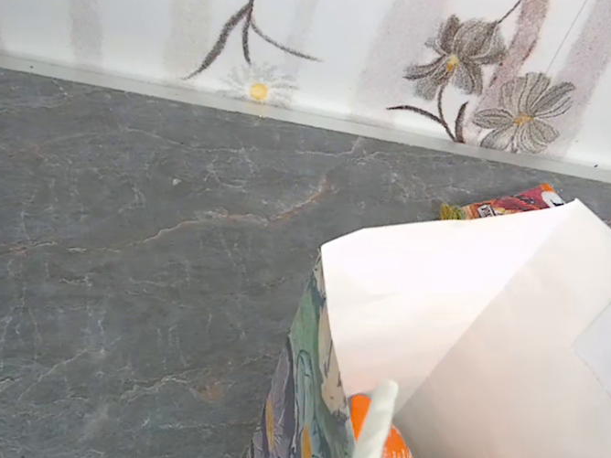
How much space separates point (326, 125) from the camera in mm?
619

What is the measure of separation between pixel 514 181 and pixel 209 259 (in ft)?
1.115

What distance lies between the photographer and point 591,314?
0.236 meters

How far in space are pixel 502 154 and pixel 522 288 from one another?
431 mm

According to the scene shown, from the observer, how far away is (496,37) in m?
0.553

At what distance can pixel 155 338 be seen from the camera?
0.450m

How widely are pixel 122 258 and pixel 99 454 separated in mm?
142

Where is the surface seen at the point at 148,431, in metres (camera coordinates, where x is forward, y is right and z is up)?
(0.411, -0.102, -0.126)

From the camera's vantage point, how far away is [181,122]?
0.576 m

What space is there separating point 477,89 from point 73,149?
0.380 metres

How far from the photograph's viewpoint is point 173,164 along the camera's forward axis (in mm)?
547

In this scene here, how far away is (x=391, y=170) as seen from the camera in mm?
609

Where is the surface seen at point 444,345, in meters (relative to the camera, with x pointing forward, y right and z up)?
(0.298, 0.069, -0.053)

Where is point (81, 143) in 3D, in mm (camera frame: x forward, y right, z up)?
(539, -193, 69)

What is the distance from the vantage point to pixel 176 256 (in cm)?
49.5

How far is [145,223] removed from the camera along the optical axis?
507 mm

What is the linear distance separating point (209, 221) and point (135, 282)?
82 mm
